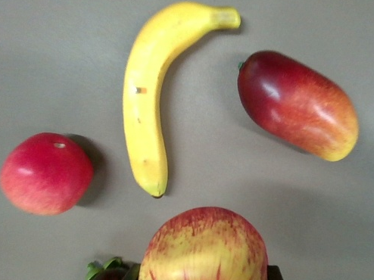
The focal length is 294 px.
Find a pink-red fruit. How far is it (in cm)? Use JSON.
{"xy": [46, 173], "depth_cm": 25.9}
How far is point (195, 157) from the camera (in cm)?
30.9
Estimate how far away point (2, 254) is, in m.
0.356
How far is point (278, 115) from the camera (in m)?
0.242
